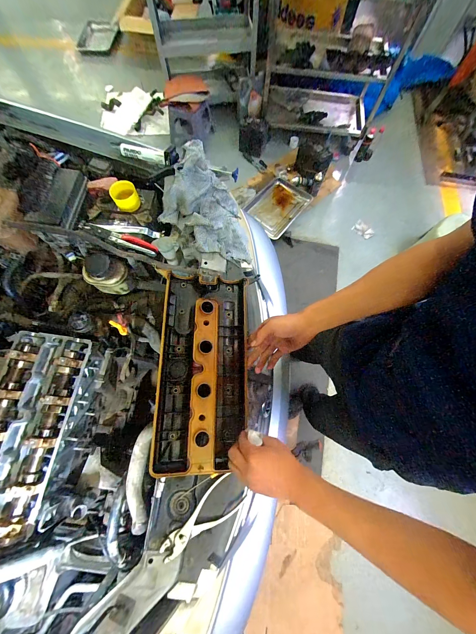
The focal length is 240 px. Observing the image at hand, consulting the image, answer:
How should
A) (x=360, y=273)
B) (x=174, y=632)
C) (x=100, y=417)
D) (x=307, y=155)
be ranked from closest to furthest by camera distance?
(x=174, y=632) → (x=100, y=417) → (x=360, y=273) → (x=307, y=155)

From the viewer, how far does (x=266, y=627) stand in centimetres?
107.0

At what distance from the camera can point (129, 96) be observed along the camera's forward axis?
6.354 ft

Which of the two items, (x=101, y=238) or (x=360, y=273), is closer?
(x=101, y=238)

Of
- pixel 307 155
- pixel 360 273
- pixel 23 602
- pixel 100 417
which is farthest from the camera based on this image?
pixel 307 155

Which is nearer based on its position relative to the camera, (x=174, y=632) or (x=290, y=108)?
(x=174, y=632)

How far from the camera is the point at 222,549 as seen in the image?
0.52 m

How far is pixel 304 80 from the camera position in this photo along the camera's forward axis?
6.478ft

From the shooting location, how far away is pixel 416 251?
406mm

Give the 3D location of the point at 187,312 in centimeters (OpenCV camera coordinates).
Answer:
(-12.5, -1.0, 59.6)

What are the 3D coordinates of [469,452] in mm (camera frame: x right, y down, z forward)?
(354, 209, 366)

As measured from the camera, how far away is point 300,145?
201.5 centimetres

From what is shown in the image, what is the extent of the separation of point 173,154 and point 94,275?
0.43 m

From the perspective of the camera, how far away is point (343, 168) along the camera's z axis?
6.748 ft

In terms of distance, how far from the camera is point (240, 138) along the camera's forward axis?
235.1cm

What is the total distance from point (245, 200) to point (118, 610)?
2.00m

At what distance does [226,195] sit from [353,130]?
2.06 metres

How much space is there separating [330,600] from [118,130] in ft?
11.23

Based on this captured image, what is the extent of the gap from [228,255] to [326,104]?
225.0 centimetres

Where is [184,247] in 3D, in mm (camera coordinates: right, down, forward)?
(-158, -202, 715)

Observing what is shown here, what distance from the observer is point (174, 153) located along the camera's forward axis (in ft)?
2.42

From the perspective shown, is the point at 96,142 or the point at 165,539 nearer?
the point at 165,539

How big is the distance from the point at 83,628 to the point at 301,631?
1239 millimetres
